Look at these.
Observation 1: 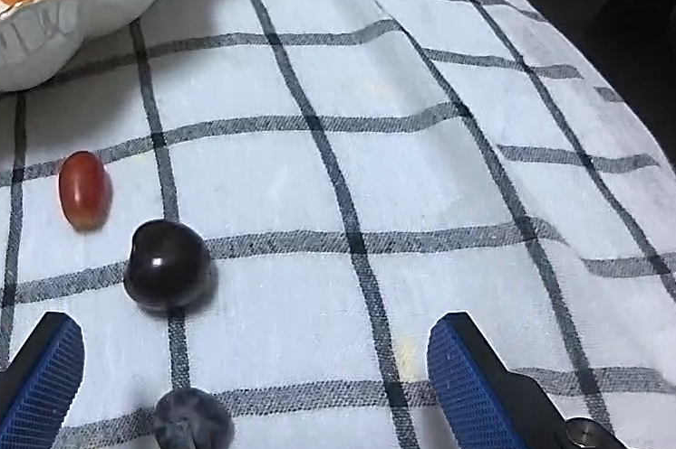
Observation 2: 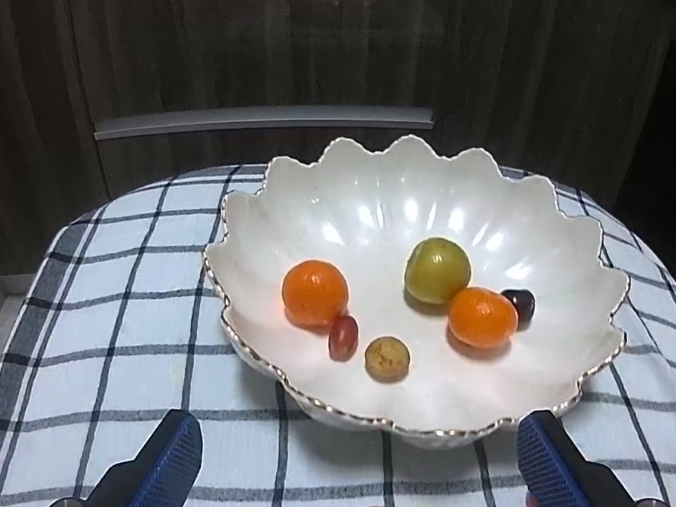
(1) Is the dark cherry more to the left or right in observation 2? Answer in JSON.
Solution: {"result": "right"}
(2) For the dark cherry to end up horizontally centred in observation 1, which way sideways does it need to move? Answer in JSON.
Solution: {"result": "right"}
